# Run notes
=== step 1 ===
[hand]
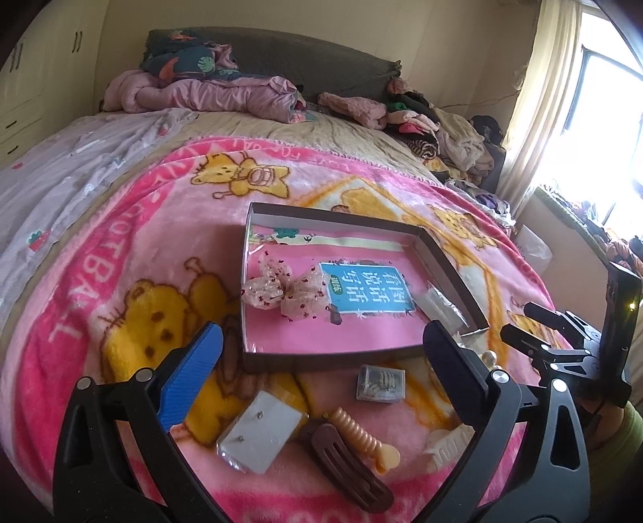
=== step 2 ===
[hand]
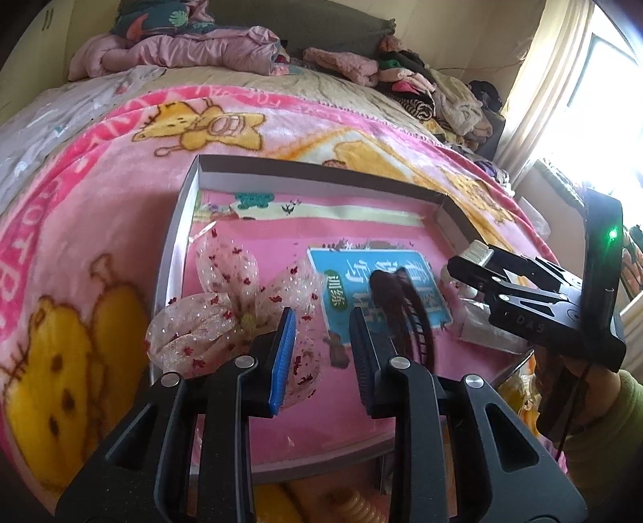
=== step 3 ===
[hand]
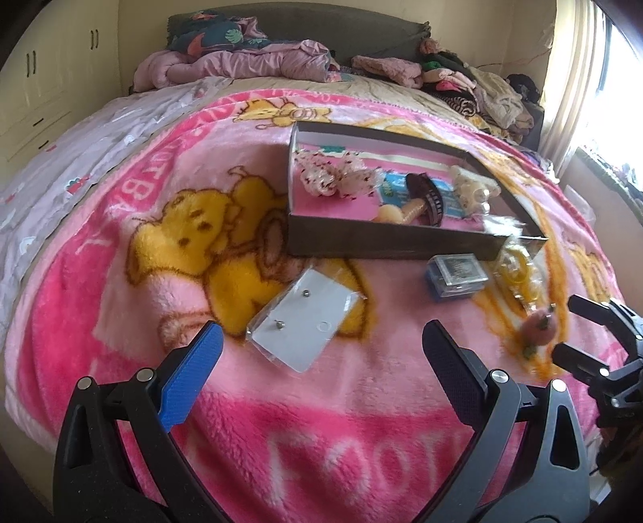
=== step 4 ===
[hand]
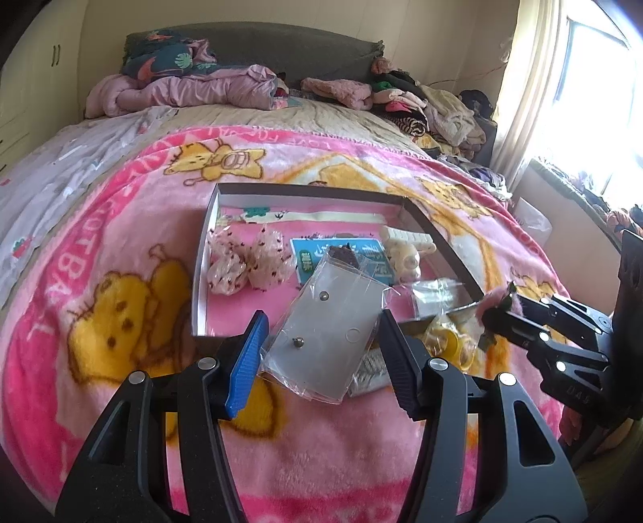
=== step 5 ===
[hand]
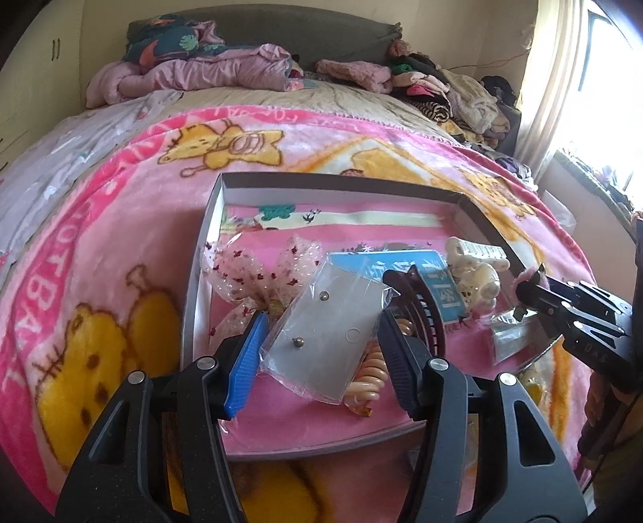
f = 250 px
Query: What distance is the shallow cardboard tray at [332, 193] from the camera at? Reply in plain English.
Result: About 254 millimetres from the camera.
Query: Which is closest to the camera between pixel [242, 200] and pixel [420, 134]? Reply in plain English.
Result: I'd say pixel [242, 200].
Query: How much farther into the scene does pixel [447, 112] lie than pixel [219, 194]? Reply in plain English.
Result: It's 1018 millimetres deeper.
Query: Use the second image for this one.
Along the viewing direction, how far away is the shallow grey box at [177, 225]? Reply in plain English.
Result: I'd estimate 137 millimetres.
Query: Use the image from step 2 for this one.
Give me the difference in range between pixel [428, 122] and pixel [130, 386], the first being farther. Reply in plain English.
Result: Around 1220 millimetres deeper.
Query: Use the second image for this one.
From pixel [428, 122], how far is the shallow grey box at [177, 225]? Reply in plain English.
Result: That's roughly 1635 millimetres.
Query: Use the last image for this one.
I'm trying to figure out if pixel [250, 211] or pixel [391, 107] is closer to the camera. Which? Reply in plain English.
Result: Pixel [250, 211], I think.
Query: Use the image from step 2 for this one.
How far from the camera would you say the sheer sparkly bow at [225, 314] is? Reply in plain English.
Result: That's 111 millimetres.
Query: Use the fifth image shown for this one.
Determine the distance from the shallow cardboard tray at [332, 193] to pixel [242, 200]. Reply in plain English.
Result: Just about 93 millimetres.
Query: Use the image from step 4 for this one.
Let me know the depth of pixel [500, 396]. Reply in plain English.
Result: It's roughly 52 millimetres from the lens.
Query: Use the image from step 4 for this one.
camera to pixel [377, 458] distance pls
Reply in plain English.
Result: It's roughly 141 millimetres from the lens.
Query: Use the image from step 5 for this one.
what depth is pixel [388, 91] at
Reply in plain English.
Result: I'd say 1313 millimetres.
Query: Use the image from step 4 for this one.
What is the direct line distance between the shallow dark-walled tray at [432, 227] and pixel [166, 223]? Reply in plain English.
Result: Estimated: 368 millimetres.
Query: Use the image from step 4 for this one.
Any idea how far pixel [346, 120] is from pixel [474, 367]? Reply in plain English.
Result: Estimated: 1152 millimetres.
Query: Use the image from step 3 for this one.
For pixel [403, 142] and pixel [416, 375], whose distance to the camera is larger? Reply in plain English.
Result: That's pixel [403, 142].
